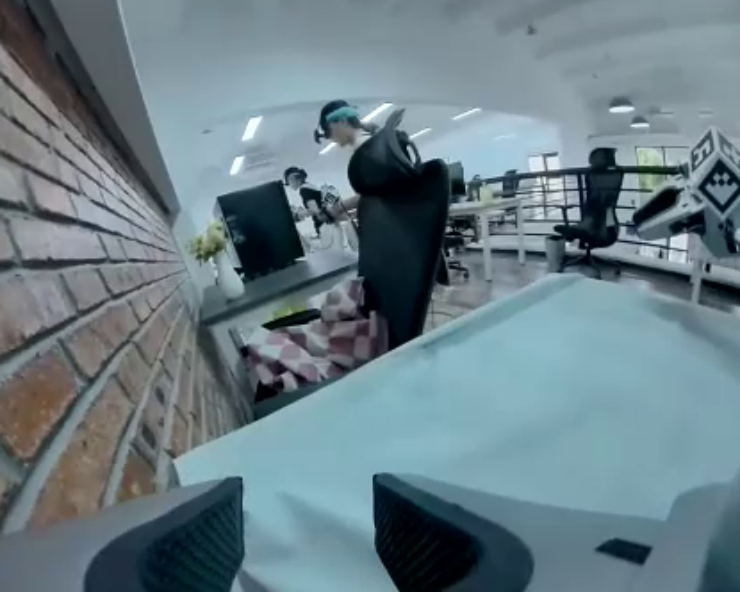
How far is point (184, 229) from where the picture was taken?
70.3 inches
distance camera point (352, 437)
8.9 inches
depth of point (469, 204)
110.0 inches
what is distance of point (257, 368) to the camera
29.3 inches
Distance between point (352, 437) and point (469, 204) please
117.1 inches
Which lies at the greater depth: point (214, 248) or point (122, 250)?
Point (214, 248)
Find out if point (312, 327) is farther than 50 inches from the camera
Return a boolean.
False
